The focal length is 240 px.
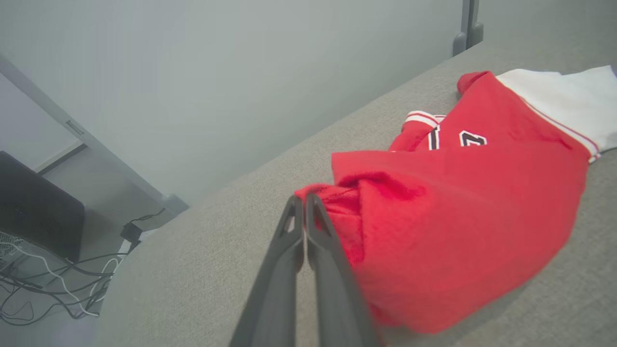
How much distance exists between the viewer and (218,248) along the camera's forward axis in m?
0.275

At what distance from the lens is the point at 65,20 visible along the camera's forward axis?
1.079 ft

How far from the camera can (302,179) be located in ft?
0.999

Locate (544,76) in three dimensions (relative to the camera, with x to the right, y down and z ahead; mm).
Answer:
(268, -104, 253)

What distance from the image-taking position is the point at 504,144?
0.177m

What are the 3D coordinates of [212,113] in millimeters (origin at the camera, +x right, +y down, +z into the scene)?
(-205, -120, 523)

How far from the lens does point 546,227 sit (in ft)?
0.472

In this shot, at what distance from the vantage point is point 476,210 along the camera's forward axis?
0.437 feet

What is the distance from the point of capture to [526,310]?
0.142m

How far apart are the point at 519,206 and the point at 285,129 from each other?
532 mm

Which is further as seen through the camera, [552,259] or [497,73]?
[497,73]

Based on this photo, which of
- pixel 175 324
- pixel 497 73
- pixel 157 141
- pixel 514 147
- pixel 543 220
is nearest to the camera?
pixel 543 220

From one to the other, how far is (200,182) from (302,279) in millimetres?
503

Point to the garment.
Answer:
[458, 211]

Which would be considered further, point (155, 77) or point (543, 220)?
point (155, 77)

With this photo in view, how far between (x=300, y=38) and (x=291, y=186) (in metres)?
0.362

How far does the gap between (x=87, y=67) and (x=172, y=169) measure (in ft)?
0.839

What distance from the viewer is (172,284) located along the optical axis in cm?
26.8
